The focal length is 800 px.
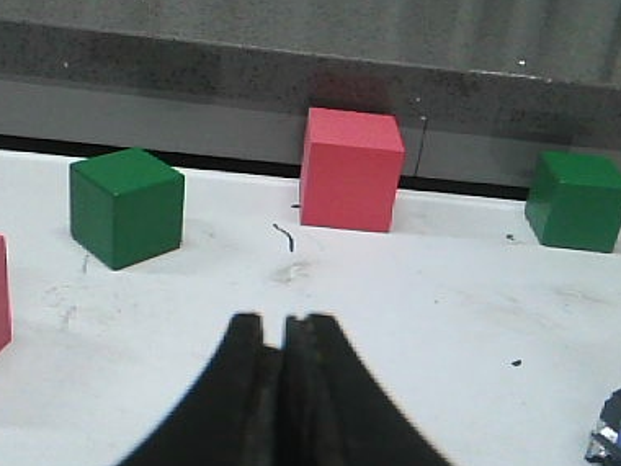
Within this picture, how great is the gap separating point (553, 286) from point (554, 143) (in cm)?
12.7

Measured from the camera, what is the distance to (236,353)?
10.9 cm

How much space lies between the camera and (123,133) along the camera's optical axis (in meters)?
0.577

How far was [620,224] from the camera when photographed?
0.535 m

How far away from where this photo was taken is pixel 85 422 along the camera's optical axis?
35.1 cm

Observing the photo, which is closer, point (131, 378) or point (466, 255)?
point (131, 378)

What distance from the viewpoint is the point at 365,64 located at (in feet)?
1.784

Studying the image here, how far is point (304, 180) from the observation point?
0.528m

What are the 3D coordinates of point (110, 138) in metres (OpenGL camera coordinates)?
(-0.146, 0.069, -0.579)

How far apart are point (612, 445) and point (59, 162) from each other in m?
0.397

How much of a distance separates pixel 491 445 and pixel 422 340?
0.251 feet

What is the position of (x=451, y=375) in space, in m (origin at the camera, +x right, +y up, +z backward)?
(0.071, -0.072, -0.412)

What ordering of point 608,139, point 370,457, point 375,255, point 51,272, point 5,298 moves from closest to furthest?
point 370,457
point 5,298
point 51,272
point 375,255
point 608,139

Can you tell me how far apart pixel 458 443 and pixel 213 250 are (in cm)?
19.0

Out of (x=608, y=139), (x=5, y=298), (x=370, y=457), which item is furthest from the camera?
(x=608, y=139)

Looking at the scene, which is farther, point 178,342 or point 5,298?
point 178,342

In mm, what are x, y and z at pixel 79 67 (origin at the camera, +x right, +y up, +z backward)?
(-160, 114, -547)

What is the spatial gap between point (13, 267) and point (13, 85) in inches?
6.64

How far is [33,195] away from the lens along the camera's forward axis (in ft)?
1.700

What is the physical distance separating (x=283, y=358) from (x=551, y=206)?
1.450ft

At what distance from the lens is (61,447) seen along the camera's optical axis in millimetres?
337

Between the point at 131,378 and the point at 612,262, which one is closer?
the point at 131,378

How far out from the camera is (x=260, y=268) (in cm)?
47.4
